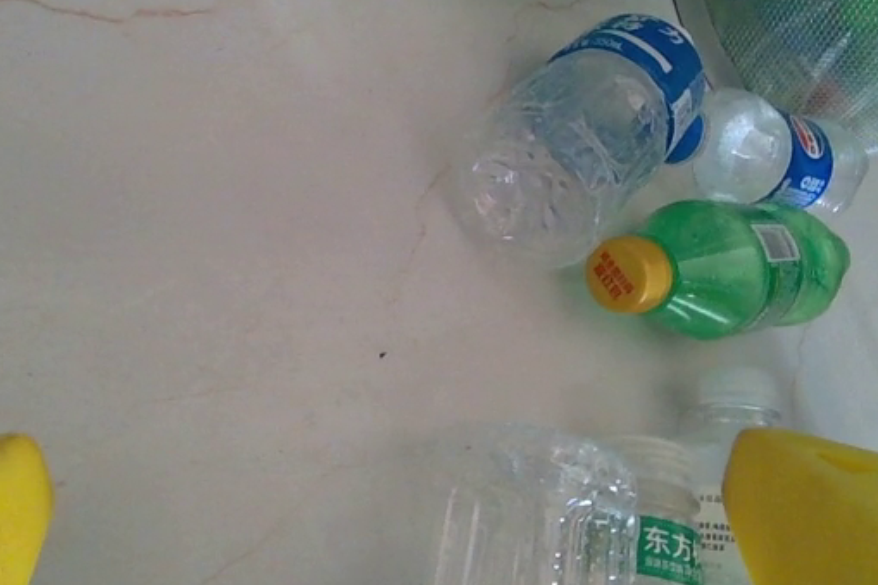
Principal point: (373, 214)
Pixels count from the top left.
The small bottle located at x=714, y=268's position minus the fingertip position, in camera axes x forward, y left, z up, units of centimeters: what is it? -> 17.5, -13.5, 1.3
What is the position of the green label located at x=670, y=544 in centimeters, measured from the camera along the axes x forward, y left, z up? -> 22.0, -9.7, -10.8
